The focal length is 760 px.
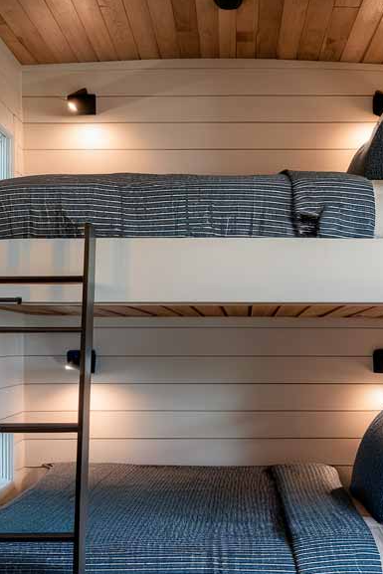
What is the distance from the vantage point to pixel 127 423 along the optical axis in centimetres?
388

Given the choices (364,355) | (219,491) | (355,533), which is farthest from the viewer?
(364,355)

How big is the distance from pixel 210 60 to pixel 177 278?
193cm

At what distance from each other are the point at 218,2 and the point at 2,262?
1.56m

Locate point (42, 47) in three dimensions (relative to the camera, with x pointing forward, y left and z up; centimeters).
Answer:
(384, 72, 116)

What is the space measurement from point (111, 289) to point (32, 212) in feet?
1.20

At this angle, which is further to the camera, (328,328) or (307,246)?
(328,328)

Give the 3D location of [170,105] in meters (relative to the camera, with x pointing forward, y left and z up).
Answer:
(4.04, 0.10, 0.93)

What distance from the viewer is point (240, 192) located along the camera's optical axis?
2.50 metres

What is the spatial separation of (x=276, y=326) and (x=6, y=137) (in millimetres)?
1623

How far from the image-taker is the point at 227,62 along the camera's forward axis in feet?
13.2

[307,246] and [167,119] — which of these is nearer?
[307,246]

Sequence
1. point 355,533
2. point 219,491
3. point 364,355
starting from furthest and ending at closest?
1. point 364,355
2. point 219,491
3. point 355,533

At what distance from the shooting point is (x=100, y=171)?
13.3 feet

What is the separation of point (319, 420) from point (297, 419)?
11 centimetres

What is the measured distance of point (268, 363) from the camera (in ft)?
12.7

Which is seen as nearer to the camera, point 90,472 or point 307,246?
point 307,246

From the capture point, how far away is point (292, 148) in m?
3.97

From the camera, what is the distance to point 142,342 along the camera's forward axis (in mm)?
3914

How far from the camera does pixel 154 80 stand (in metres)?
4.05

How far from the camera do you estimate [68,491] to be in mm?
3236

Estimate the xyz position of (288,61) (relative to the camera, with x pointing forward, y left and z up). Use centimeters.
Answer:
(401, -51, 116)

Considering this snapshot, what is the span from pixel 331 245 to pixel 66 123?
205 cm
